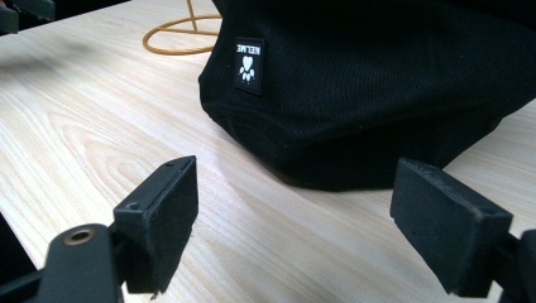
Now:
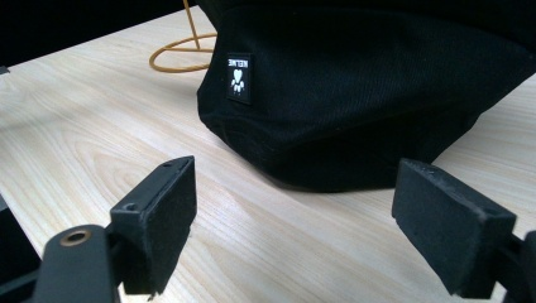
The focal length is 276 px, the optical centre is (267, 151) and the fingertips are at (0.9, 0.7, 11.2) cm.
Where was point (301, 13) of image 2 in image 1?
out of view
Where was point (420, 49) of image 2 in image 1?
[457, 44]
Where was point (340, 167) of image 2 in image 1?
[354, 165]
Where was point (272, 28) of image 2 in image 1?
[289, 13]
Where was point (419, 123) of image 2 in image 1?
[444, 124]
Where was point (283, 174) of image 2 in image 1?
[293, 171]
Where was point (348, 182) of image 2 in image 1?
[359, 181]
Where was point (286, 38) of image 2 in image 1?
[305, 24]
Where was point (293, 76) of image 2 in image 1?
[311, 67]
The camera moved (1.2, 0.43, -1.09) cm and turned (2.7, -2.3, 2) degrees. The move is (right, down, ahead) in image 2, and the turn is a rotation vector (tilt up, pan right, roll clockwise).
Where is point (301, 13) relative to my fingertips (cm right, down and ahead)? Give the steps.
In image 1: out of view, so can't triangulate
Depth ≈ 14.1 cm
Right of the camera = (x − centre x) × depth / focal length = (301 − 267) × 14.1 / 276 = 1.7 cm
Down from the camera = (y − centre y) × depth / focal length = (13 − 151) × 14.1 / 276 = -7.0 cm
Offset = (right, down, depth) − fingertips = (1.7, -7.0, 14.1) − (0.9, 0.7, 11.2) = (0.8, -7.7, 2.9) cm
Would closing now pinch that exact spot? no
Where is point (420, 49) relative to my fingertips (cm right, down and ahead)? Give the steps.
In image 1: (457, 44)
Lens distortion: small
Without the rotation = (457, 44) rotated by (-2.7, 2.3, -2) degrees = (466, 49)
Disparity in x = 466 − 420 = 46 px
Pixels from centre = 466 − 267 = 199 px
Depth = (focal length × move right − pixels from centre × move ahead) / disparity = (276 × 1.2 − 199 × (-1.09)) / 46 = (331.2 − (-216.91)) / 46 = 548.11 / 46 = 11.9 cm
Right of the camera = (x − centre x) × depth / focal length = (420 − 267) × 11.9 / 276 = 6.6 cm
Down from the camera = (y − centre y) × depth / focal length = (49 − 151) × 11.9 / 276 = -4.4 cm
Offset = (right, down, depth) − fingertips = (6.6, -4.4, 11.9) − (0.9, 0.7, 11.2) = (5.7, -5.1, 0.7) cm
Would closing now pinch that exact spot? no
